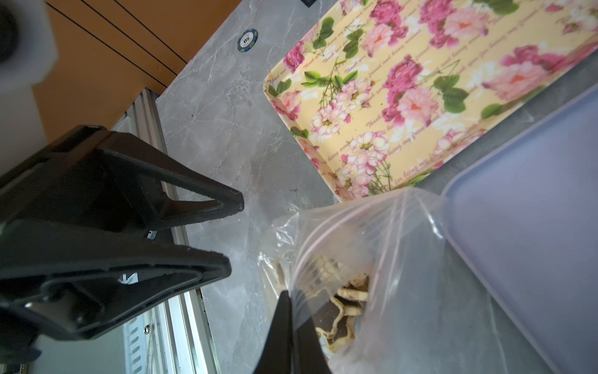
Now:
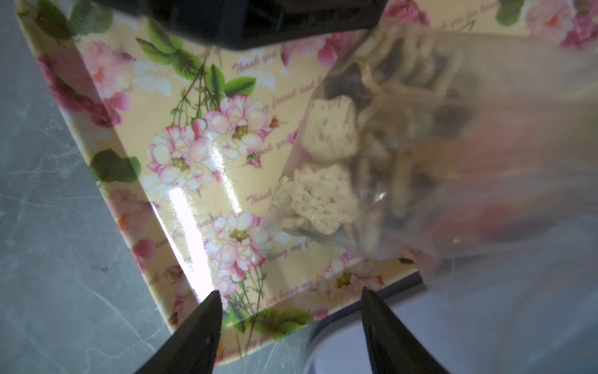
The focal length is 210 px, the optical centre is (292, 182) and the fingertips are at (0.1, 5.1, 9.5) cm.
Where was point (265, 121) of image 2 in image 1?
[367, 84]
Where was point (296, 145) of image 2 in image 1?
[390, 87]
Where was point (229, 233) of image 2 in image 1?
[359, 147]
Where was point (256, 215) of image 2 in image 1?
[373, 131]
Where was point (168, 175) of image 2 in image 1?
[321, 130]
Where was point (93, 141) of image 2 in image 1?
[290, 123]
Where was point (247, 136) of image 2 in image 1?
[358, 95]
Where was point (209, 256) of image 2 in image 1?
[350, 163]
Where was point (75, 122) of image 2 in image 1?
[283, 118]
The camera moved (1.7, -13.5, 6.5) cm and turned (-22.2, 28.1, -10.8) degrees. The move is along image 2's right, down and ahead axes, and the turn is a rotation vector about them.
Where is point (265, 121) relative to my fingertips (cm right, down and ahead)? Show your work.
Same point in image 1: (367, 84)
Lens distortion: small
With the camera's turn undone = (367, 84) rotated by (22.2, -28.1, 10.8) degrees = (295, -18)
Disparity in y = -18 − 121 = -139 px
Pixels from centre = -18 − 182 = -200 px
Depth = (focal length × move down − pixels from centre × move ahead) / disparity = (210 × (-13.5) − (-200) × 6.5) / (-139) = (-2835 − (-1300)) / (-139) = -1535 / (-139) = 11.0 cm
Right of the camera ≈ -1.4 cm
Down from the camera ≈ -3.0 cm
Offset = (right, down, depth) − fingertips = (-1.4, -3.0, 11.0) − (0.1, 5.1, 9.5) = (-1.5, -8.1, 1.5) cm
Between the fingers? no
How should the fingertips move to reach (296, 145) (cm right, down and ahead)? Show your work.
Same point in image 1: (390, 87)
Lens distortion: small
With the camera's turn undone = (390, 87) rotated by (22.2, -28.1, 10.8) degrees = (316, 0)
Disparity in y = 0 − 145 = -145 px
Pixels from centre = 0 − 182 = -182 px
Depth = (focal length × move down − pixels from centre × move ahead) / disparity = (210 × (-13.5) − (-182) × 6.5) / (-145) = (-2835 − (-1183)) / (-145) = -1652 / (-145) = 11.4 cm
Right of the camera = (x − centre x) × depth / focal length = (296 − 292) × 11.4 / 210 = 0.2 cm
Down from the camera = (y − centre y) × depth / focal length = (145 − 182) × 11.4 / 210 = -2.0 cm
Offset = (right, down, depth) − fingertips = (0.2, -2.0, 11.4) − (0.1, 5.1, 9.5) = (0.1, -7.1, 1.9) cm
Between the fingers? no
